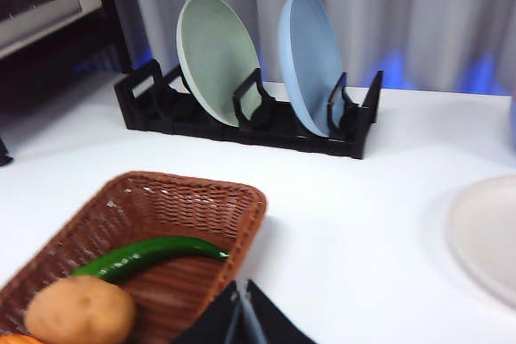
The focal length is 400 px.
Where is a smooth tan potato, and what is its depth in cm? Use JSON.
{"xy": [79, 313], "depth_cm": 32.4}
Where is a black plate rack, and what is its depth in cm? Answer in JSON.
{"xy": [253, 135], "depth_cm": 62.7}
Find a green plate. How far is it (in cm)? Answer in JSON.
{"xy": [218, 58], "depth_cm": 64.3}
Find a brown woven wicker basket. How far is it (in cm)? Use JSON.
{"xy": [168, 297], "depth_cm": 40.1}
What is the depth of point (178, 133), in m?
0.679
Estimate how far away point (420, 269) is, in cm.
41.7
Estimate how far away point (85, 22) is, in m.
0.794
